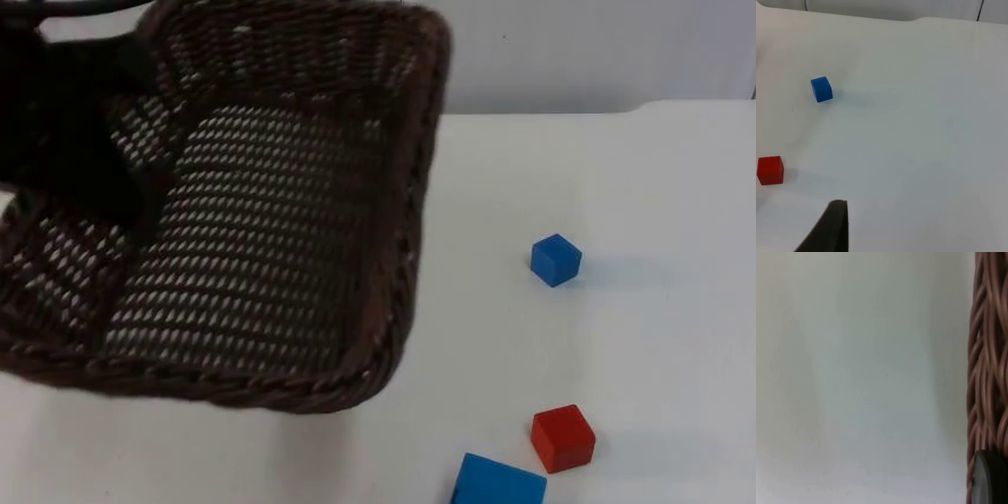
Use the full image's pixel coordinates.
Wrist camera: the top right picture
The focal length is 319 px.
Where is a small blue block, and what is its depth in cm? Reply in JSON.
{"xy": [820, 88], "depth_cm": 53.3}
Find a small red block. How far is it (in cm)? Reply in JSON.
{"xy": [770, 170], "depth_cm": 42.7}
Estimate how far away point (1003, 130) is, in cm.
50.3
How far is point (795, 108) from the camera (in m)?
0.544
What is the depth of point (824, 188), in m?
0.441
